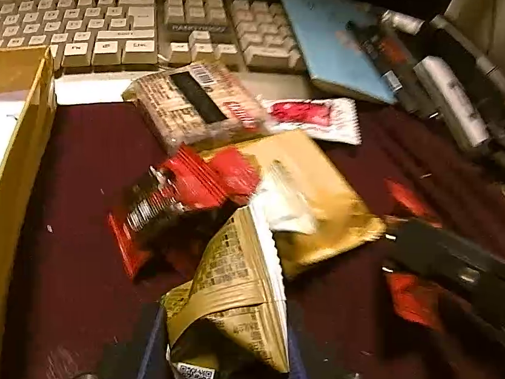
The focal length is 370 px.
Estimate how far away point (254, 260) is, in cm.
11.5
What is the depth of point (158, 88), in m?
0.232
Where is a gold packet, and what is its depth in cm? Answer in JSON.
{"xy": [344, 221], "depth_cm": 17.7}
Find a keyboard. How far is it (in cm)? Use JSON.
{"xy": [95, 24], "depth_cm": 26.6}
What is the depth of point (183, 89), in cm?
23.2
